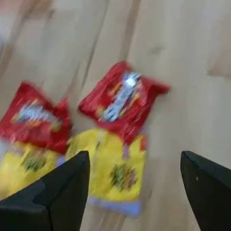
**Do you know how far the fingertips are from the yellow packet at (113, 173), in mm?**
96 millimetres

